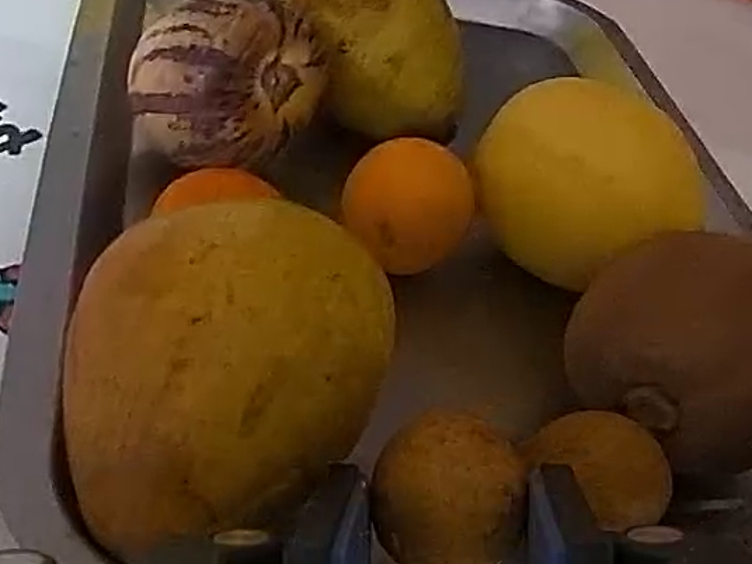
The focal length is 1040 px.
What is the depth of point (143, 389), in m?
0.15
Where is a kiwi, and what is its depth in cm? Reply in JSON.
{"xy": [697, 336], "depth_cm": 20.0}
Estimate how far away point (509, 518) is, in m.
0.14
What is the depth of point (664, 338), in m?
0.20
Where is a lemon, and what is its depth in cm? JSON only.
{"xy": [580, 171], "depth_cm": 24.8}
